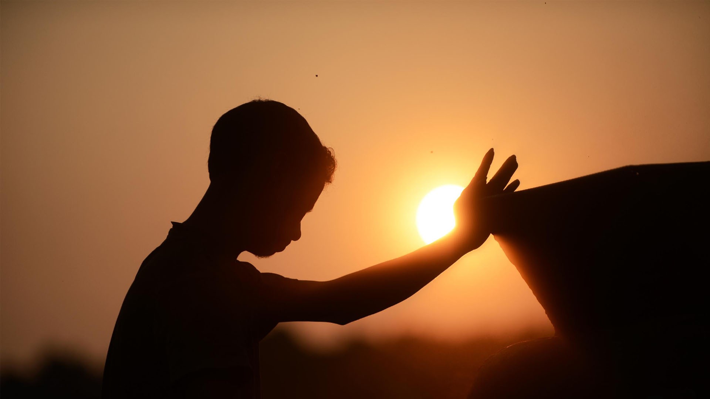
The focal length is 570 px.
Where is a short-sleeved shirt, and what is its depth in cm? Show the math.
Location: (189, 317)
Edge pixels: (102, 389), (253, 267)
Size in the image = √((253 - 102)² + (389 - 267)²) = 194 px
True size ≈ 27.0 cm
Depth = focal length · true size / size in the image = 570 · 27.0 / 194 = 79.3 cm
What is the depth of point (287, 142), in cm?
105.2
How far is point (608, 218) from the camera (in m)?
0.758
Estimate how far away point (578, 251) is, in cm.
77.1
